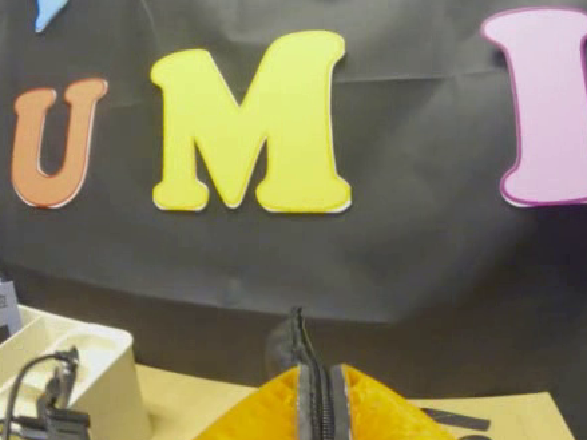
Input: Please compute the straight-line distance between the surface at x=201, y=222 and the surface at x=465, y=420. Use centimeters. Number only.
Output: 54.2
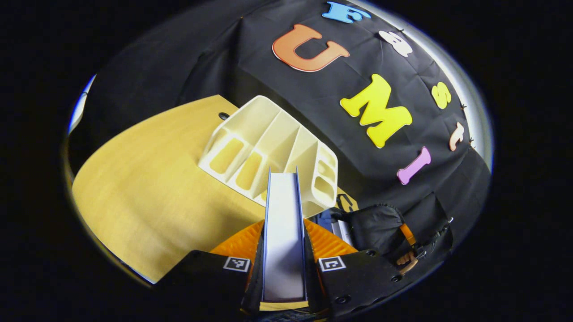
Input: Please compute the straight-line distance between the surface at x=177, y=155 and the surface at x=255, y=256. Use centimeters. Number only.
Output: 29.9
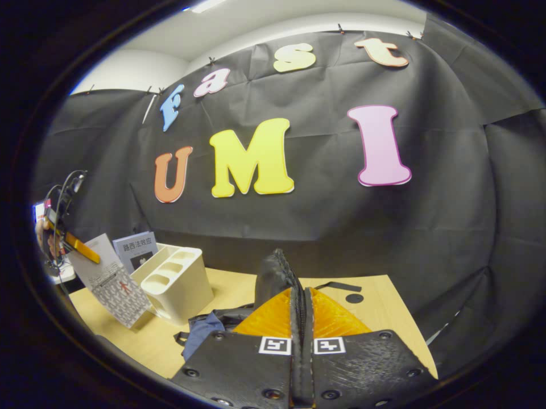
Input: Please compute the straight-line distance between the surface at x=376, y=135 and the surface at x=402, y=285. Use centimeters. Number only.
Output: 57.3
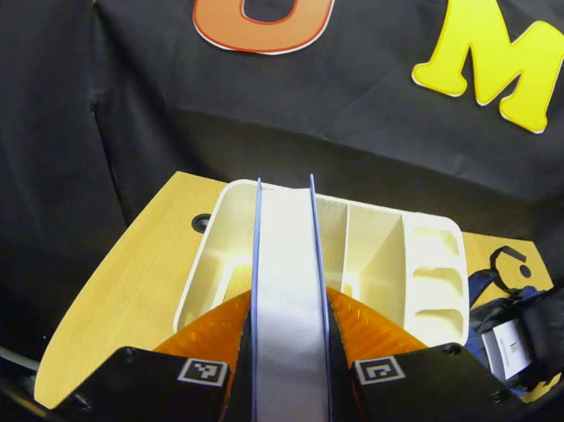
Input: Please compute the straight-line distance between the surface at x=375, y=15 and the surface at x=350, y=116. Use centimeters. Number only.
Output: 23.5
